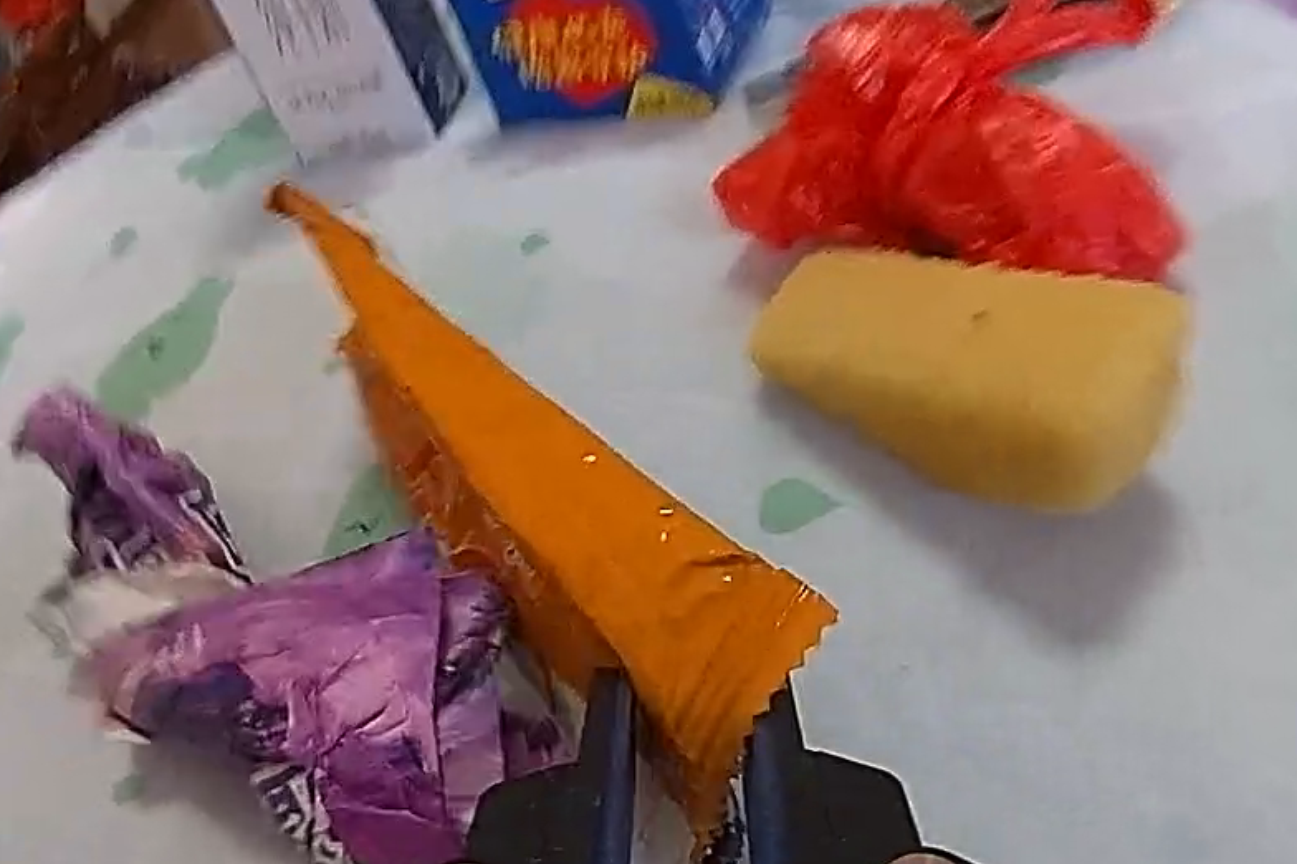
**Question:** will need to grip the yellow sponge near <1021, 386>, how wide is it
**Answer:** 3.5cm

**Question:** Estimate the camera's range to the orange wrapper near <607, 565>.
**Answer:** 11.2cm

**Question:** I'd like the distance from the camera to the yellow sponge near <1021, 386>.
**Answer:** 13.8cm

